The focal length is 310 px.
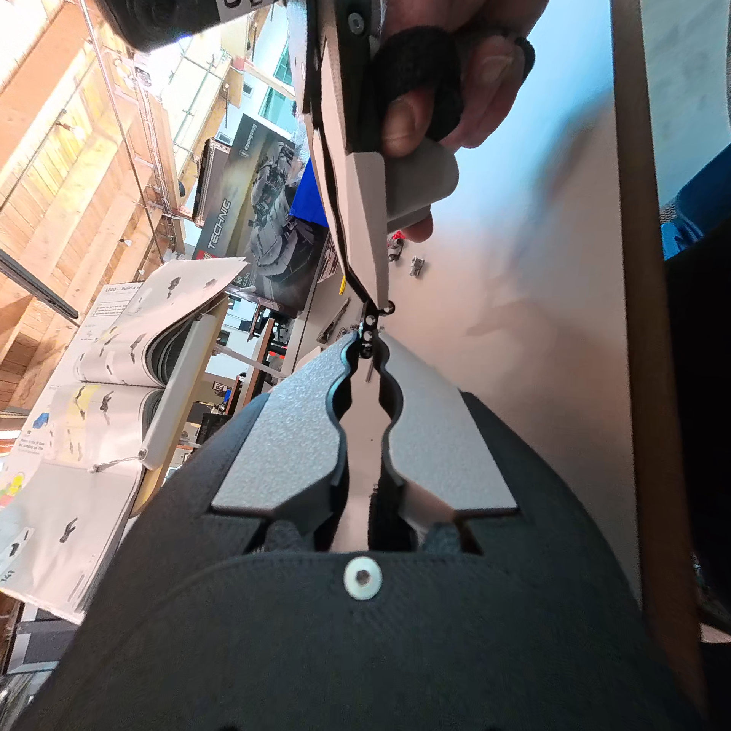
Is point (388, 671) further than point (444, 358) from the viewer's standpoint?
No

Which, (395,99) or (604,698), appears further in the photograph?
(395,99)

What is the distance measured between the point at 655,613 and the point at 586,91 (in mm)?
219

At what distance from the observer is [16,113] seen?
2.862 meters

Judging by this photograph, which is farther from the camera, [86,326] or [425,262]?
[86,326]

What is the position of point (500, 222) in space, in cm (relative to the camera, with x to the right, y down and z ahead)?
(8.1, -8.6, 18.4)

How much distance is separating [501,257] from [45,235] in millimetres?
5641

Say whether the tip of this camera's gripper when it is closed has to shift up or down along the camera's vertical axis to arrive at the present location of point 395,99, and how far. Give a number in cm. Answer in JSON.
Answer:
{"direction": "up", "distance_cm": 8.7}

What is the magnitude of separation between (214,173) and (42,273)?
450.2 cm

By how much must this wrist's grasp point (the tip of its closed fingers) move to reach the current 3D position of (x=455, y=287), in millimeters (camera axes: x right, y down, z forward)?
(60, -37, 55)

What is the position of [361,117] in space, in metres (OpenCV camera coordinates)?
(-0.002, -0.094, 0.117)

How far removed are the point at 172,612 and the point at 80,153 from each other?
6227 mm

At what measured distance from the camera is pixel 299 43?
142mm

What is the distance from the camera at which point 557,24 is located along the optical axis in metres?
0.191

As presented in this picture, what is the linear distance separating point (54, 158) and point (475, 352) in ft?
18.814

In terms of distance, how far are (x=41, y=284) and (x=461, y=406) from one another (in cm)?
507.7

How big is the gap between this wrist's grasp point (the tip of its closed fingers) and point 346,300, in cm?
28.1

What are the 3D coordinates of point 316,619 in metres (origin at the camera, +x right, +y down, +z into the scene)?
(-0.007, 0.037, 0.045)

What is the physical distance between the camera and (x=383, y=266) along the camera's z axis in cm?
14.1

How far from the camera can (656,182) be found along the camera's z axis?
0.124 meters

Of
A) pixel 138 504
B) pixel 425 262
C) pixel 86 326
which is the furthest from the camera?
pixel 86 326

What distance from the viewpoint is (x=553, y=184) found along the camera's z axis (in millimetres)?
156

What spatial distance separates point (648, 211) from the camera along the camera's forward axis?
119 millimetres

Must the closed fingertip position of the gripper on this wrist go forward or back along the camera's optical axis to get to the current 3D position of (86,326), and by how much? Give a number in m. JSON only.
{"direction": "forward", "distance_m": 0.390}

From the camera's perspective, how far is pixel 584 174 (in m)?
0.140

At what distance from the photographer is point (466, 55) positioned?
137mm

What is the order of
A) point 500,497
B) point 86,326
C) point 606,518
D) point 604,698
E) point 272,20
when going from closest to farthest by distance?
1. point 604,698
2. point 500,497
3. point 606,518
4. point 86,326
5. point 272,20
